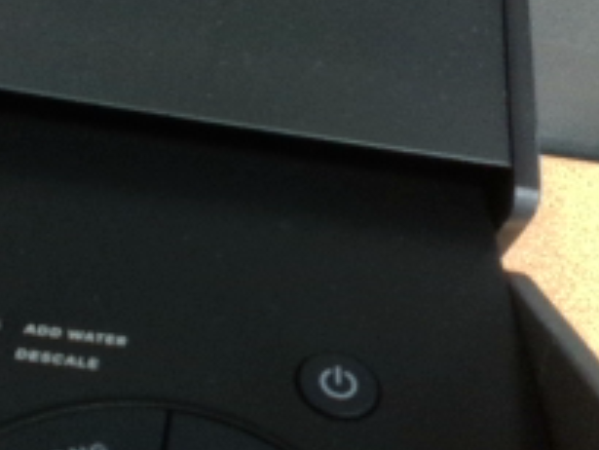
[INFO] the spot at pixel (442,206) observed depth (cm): 16
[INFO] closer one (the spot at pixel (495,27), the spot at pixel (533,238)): spot at pixel (495,27)
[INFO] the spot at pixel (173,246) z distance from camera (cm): 15
